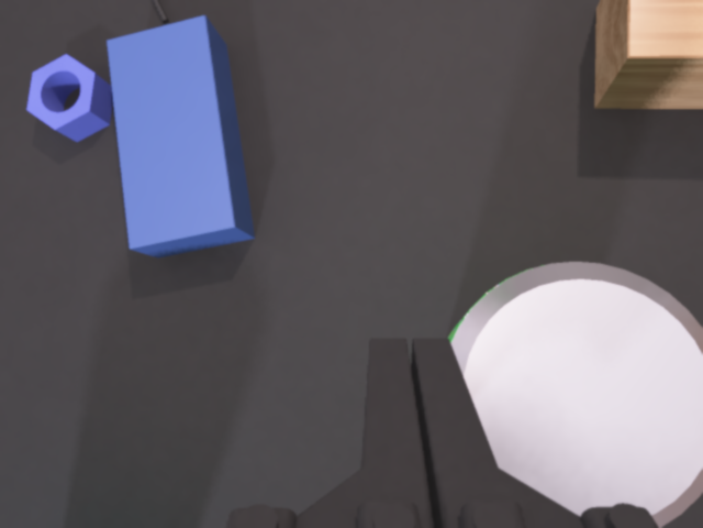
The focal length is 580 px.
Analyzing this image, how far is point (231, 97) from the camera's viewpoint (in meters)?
0.268

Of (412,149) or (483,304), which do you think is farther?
(412,149)

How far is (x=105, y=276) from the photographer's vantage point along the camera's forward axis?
0.890 feet

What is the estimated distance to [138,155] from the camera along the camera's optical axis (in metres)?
0.248

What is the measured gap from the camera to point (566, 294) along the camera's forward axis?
4.35 inches

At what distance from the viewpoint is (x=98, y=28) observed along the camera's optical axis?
0.291m

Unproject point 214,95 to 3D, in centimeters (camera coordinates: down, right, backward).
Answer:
(-7.2, -5.8, -24.6)

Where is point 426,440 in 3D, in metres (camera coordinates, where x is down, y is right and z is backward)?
(0.025, 0.011, -0.082)

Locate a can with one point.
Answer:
(589, 386)

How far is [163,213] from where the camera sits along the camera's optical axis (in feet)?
0.795

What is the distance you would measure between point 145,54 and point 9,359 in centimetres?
15.5

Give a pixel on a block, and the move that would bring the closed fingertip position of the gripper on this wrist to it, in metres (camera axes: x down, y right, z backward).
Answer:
[178, 140], offset (-0.076, -0.084, -0.140)

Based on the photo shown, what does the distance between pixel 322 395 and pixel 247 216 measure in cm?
8.5

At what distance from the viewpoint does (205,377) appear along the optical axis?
0.257 m

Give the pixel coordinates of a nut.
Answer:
(57, 90)

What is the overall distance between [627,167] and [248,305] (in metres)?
0.173

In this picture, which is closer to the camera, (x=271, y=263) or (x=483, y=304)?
(x=483, y=304)

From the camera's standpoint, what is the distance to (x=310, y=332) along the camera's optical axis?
0.253m

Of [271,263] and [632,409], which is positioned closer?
[632,409]

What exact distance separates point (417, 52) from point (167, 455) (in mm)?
213
